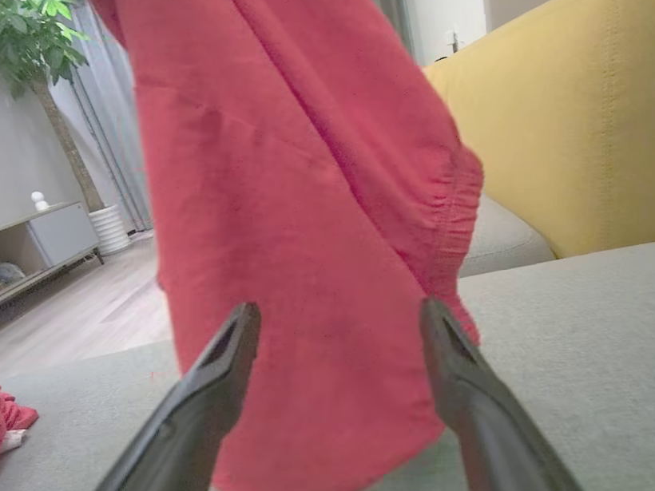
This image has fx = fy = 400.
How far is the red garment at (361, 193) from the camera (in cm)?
17.8
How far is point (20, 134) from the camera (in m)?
2.789
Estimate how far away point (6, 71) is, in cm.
268.0
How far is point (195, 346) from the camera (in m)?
0.167
